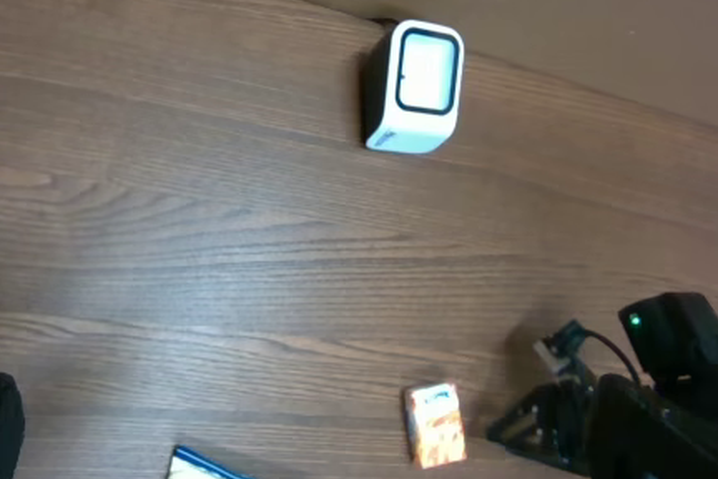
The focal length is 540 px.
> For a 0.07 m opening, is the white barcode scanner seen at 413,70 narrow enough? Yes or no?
no
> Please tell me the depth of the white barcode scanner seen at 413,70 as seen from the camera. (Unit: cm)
55.4 cm
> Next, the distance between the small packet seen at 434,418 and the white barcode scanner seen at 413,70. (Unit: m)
0.357 m
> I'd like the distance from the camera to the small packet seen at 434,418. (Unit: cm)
55.1 cm
